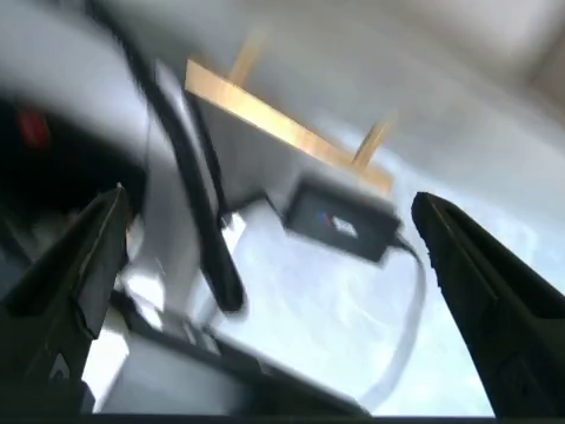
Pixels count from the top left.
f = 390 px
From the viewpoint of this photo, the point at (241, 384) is 32.0 centimeters away.
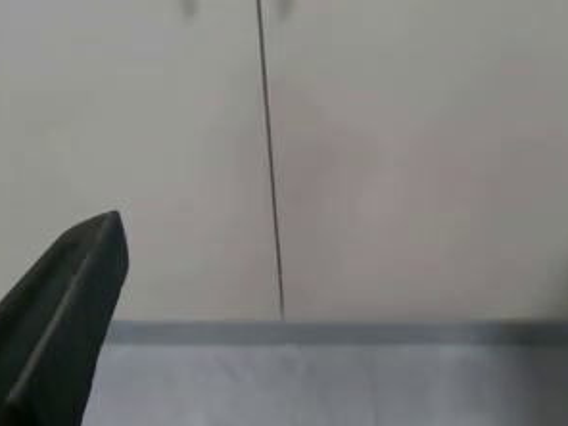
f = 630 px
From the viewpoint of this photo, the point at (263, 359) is 95.0 centimeters away.
